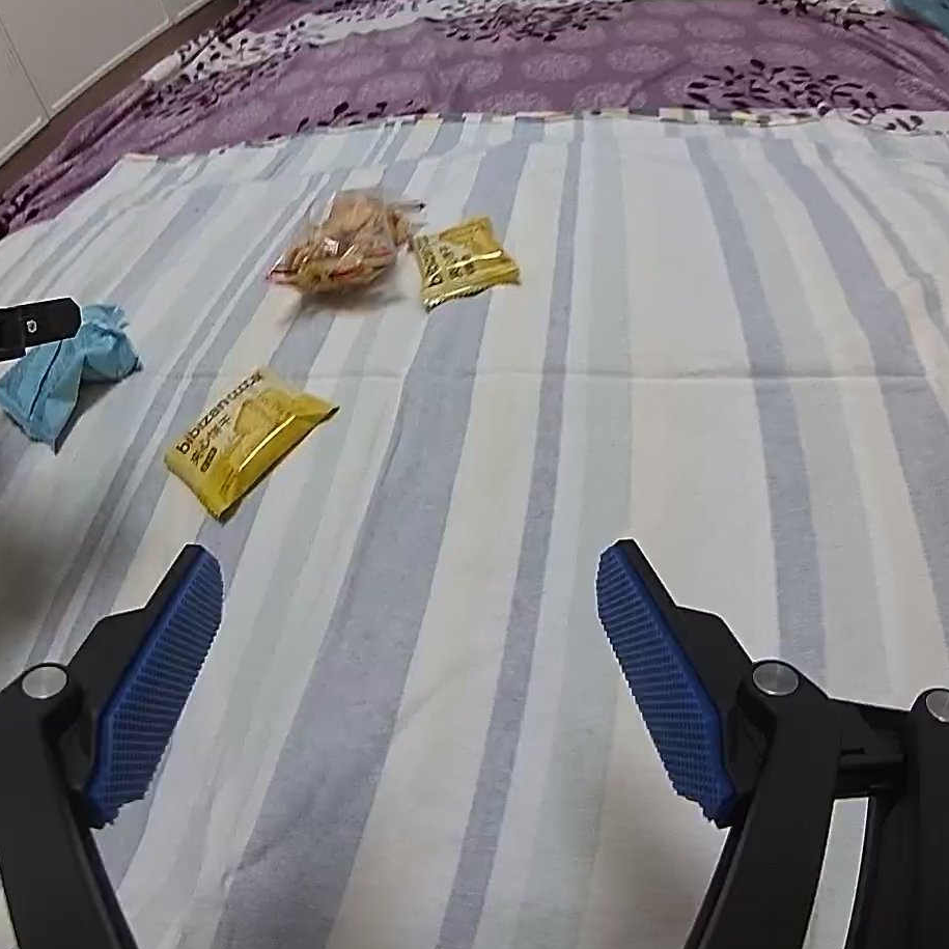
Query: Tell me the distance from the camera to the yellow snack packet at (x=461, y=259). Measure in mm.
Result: 349mm
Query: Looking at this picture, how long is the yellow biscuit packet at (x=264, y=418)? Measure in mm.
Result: 72mm
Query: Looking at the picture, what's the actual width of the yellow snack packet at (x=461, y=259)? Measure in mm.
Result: 47mm
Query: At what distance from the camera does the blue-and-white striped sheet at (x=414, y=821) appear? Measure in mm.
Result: 168mm
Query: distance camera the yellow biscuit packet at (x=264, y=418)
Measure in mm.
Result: 302mm
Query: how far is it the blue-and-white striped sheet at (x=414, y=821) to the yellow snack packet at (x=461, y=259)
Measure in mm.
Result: 277mm
